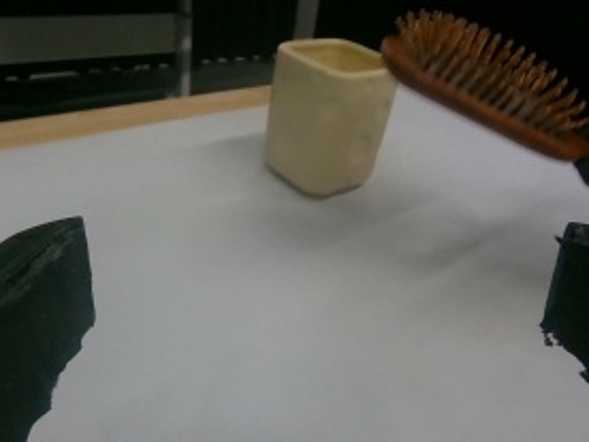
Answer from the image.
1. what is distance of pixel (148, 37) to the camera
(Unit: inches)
Approx. 69.7 in.
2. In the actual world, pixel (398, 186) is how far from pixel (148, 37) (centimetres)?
Approx. 163.0 cm.
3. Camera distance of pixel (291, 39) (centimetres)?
Approx. 266.0 cm.
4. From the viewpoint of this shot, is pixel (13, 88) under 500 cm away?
Yep.
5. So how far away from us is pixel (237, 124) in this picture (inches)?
Approx. 19.8 in.
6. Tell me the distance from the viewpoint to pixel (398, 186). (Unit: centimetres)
Approx. 44.6 cm.
